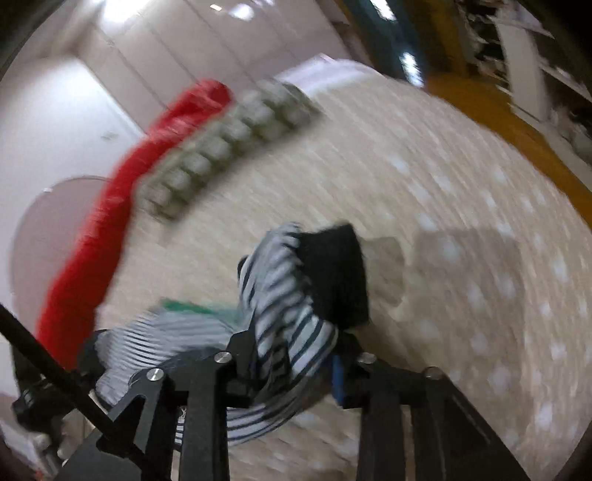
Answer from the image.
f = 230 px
Of the bed near 463,229 and the pants near 281,296, the one farther from the camera is the bed.
The z-distance from the camera to the red blanket near 111,207 is 516 millimetres.
Behind point 466,139, at a greater camera distance, sits point 234,193, by 196 millimetres.
Between the pants near 281,296 and the red blanket near 111,207, the distance is 700 millimetres.
In camera coordinates, point 213,174 has a depth of 405 millimetres.
The distance from point 123,345 to the bed near 463,229 is 406 millimetres.
Between point 350,94 and point 413,259, the one closer to the camera is point 413,259.
Comparing how far point 409,143 and point 123,345 are from the camera, the nearer is point 409,143.
